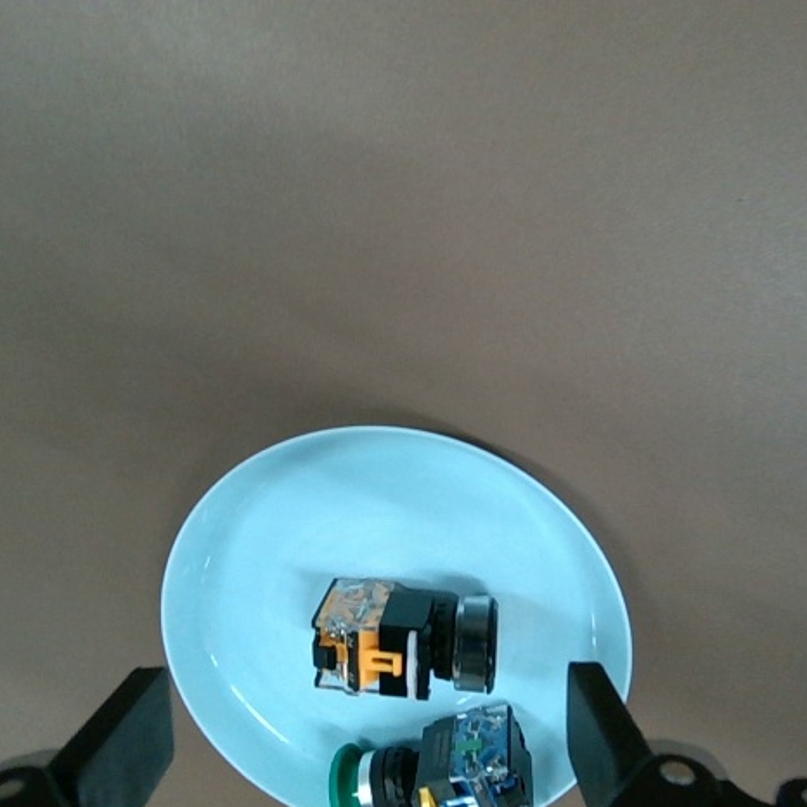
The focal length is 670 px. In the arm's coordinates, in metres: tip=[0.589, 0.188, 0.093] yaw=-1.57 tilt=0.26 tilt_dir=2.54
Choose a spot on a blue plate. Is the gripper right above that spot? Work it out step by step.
Blue plate: at (413, 506)
Where the gripper would land: (427, 508)
Offset right in the picture: about -0.006 m
Offset up in the picture: about 0.000 m
Picture right, in the arm's axes = (cos(yaw), sin(yaw)) = (cos(-1.57), sin(-1.57)) = (0.001, -1.000)
Picture up, in the arm's axes = (-sin(yaw), cos(yaw)) = (1.000, 0.001)
Move = offset right * picture right + offset up * picture up = -0.006 * (0.001, -1.000) + 0.000 * (1.000, 0.001) = (0.000, 0.006) m
New position = tip + move = (0.589, 0.188) + (0.000, 0.006) = (0.589, 0.194) m
Distance to move = sqrt(0.000^2 + 0.006^2) = 0.006 m
Lined up (within 0.02 m)? 0.006 < 0.02, so yes
